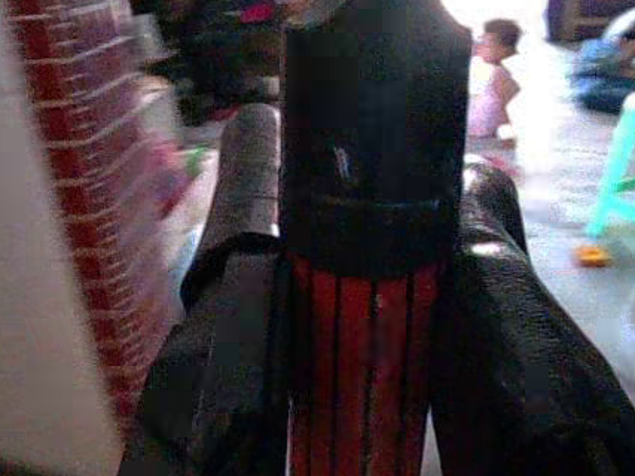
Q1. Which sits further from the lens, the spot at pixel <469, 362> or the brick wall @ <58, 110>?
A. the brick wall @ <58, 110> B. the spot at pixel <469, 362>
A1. A.

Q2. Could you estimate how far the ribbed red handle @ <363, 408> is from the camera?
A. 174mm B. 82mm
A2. B.

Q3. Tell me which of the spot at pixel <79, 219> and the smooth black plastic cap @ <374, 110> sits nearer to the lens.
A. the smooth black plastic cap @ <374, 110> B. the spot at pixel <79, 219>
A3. A.

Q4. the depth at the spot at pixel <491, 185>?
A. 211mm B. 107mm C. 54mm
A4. B.

